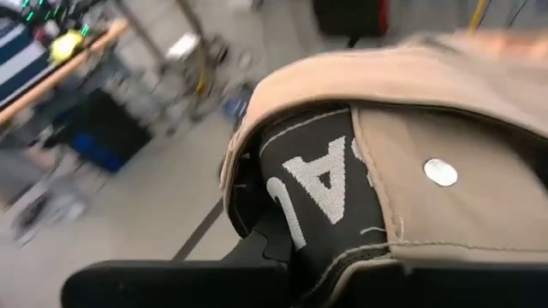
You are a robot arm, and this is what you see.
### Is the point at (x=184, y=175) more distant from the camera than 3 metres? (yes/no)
No.

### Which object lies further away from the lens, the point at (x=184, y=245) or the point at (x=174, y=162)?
The point at (x=174, y=162).

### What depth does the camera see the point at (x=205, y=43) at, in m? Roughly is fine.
Roughly 2.8 metres.

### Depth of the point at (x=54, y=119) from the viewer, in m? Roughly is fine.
Roughly 1.9 metres.

